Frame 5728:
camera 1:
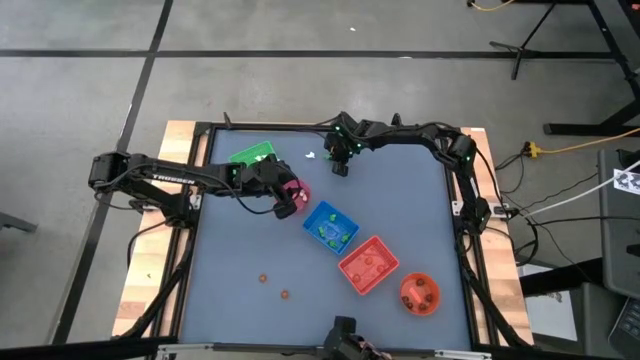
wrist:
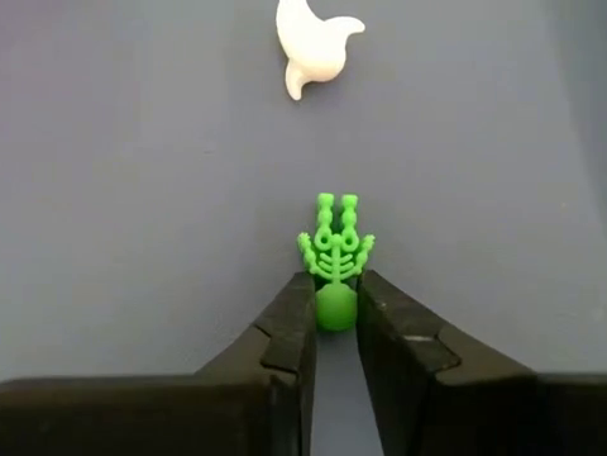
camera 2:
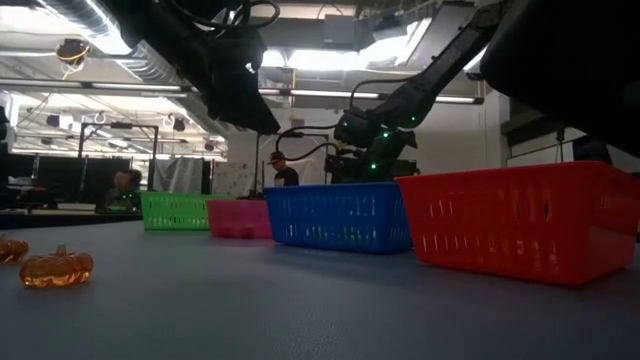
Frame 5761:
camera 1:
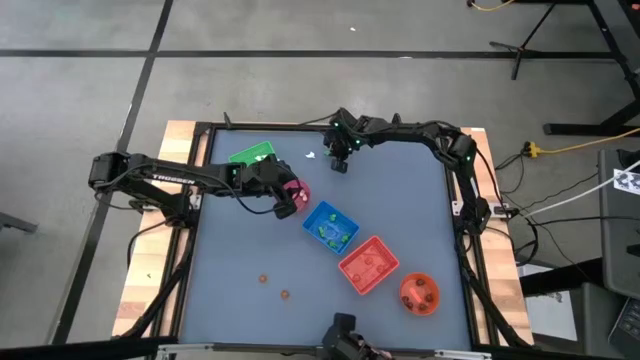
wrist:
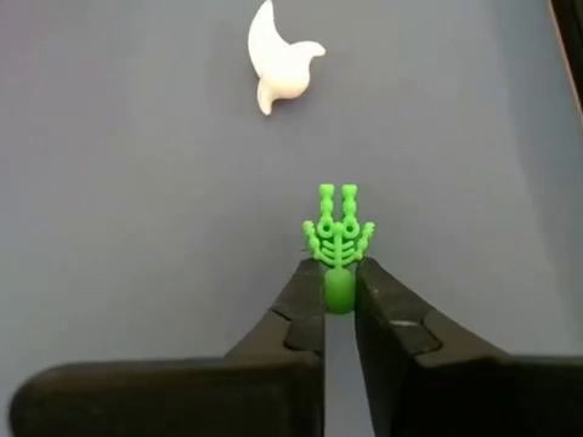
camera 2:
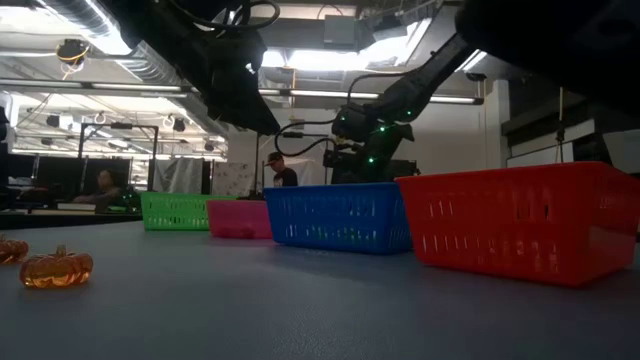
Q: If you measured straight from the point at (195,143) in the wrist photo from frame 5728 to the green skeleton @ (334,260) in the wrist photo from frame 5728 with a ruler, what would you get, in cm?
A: 5.3 cm
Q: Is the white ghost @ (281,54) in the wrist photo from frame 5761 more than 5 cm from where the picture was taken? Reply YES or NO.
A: YES
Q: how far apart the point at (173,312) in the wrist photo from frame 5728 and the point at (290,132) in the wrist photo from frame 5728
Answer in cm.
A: 6.0 cm
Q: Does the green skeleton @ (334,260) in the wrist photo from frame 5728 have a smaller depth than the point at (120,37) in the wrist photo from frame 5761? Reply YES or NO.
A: YES
